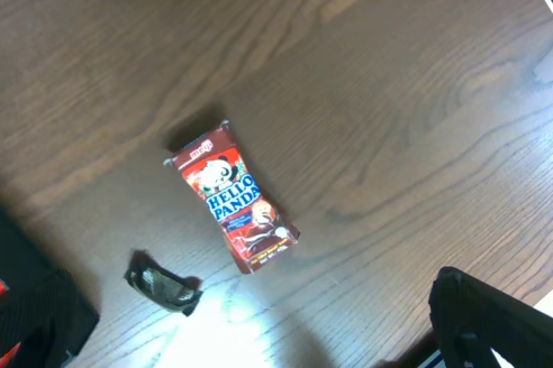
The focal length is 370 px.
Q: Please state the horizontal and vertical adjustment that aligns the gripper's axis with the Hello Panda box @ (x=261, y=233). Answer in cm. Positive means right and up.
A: (0.8, -14.3)
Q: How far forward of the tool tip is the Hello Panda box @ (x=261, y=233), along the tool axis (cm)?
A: 23.1
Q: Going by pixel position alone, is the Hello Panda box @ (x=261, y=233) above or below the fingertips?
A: above
